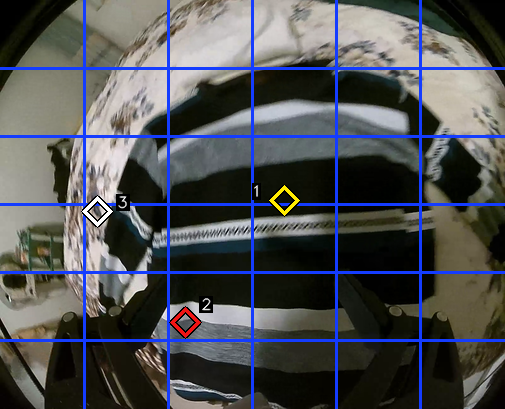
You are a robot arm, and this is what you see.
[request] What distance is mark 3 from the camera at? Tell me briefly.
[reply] The camera is 37.6 cm from mark 3.
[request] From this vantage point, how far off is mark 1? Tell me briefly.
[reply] 22.0 cm or so.
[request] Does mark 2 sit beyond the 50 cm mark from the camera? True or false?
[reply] false
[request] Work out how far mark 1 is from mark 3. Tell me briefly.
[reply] My estimate is 46.0 cm.
